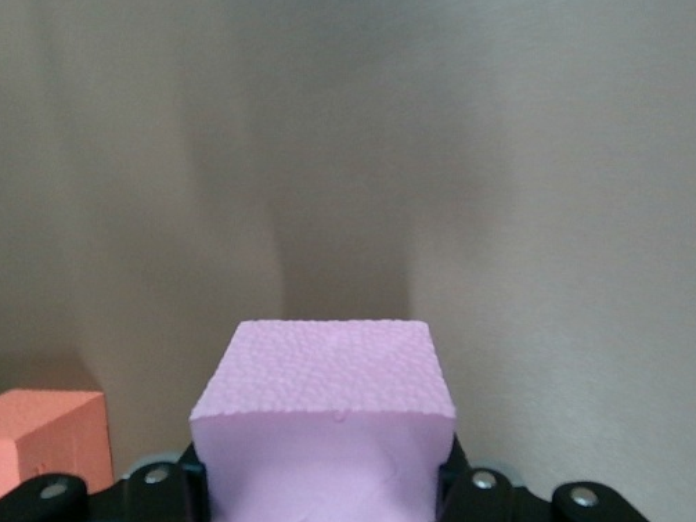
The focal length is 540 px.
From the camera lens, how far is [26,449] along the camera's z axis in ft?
0.804

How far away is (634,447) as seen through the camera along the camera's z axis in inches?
9.21

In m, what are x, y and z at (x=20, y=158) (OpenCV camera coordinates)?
(-0.173, -0.054, 0.286)

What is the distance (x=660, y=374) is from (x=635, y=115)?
11.1 cm

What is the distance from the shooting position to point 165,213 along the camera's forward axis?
0.271 metres

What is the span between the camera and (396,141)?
0.786 feet

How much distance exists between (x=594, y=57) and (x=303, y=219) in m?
0.145

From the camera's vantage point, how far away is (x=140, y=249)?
0.277m

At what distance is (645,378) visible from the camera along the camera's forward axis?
229 millimetres

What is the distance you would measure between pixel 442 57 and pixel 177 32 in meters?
0.128

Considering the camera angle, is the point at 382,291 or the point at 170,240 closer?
the point at 382,291

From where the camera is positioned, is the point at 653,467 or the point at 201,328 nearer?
the point at 653,467

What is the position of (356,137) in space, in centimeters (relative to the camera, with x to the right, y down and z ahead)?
(0.4, -5.6, 24.3)

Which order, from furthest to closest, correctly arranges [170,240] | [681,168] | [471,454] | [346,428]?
[170,240], [471,454], [681,168], [346,428]

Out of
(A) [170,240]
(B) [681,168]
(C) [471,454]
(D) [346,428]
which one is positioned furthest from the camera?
(A) [170,240]

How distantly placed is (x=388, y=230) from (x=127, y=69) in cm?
15.2

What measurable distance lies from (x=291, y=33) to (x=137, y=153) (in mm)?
97

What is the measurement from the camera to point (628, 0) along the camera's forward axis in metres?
0.210

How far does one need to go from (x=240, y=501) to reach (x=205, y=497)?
11 mm

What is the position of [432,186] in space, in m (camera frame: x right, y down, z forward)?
(0.038, -0.034, 0.239)

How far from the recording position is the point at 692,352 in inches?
8.78

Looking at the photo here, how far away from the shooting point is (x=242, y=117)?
0.835ft

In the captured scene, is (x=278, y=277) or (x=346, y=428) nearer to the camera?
(x=346, y=428)
